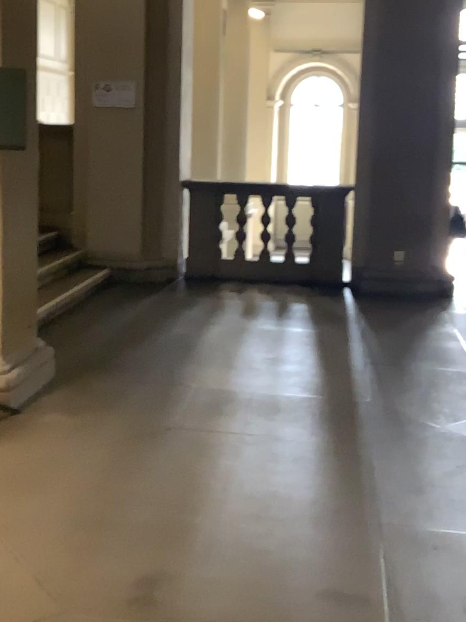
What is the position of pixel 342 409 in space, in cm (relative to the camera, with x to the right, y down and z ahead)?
(60, 53, 485)

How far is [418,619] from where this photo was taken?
289 centimetres

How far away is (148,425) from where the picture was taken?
4511 millimetres

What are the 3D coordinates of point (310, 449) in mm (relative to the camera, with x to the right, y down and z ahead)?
(369, 658, 4255)

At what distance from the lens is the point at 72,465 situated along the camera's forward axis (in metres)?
3.97

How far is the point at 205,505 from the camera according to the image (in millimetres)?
3621

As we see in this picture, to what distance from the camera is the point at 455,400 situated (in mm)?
5015

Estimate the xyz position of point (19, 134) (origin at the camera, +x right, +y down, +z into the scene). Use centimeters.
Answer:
(-112, -92, 444)

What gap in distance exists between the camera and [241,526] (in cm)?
346

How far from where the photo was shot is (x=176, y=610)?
2870 millimetres

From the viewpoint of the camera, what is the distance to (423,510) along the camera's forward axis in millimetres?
3652

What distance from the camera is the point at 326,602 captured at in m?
2.95
